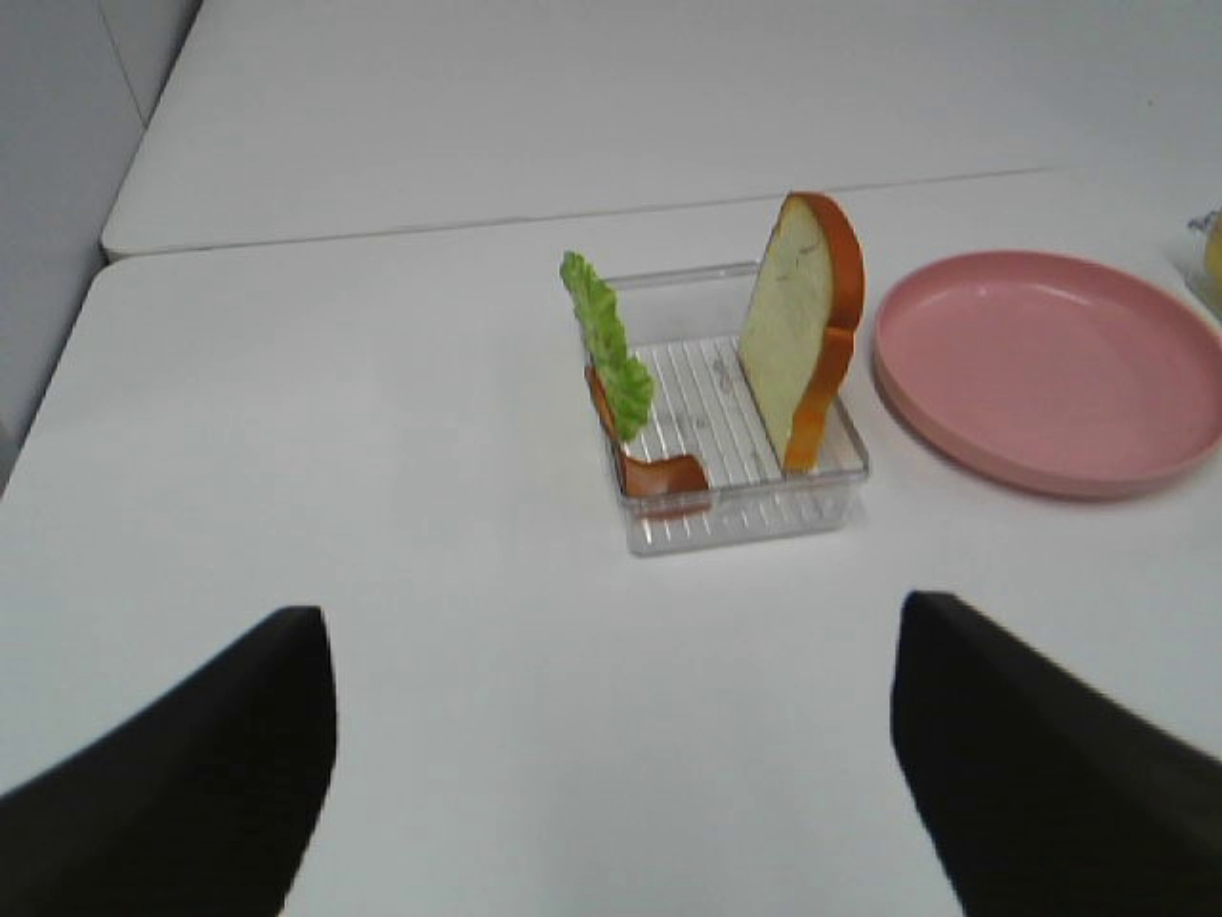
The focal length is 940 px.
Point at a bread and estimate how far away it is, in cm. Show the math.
Position in the image: (808, 297)
Endpoints: (769, 437), (836, 205)
Size in the image = sqrt((836 - 769)**2 + (437 - 205)**2) = 241 px
Actual size ~ 14.0 cm
Depth = focal length * actual size / size in the image = 940 * 14.0 / 241 = 54.6 cm
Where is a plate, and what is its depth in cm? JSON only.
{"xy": [1051, 371], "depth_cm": 60.2}
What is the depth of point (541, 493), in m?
0.54
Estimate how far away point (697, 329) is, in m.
0.63
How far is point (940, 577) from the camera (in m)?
0.49
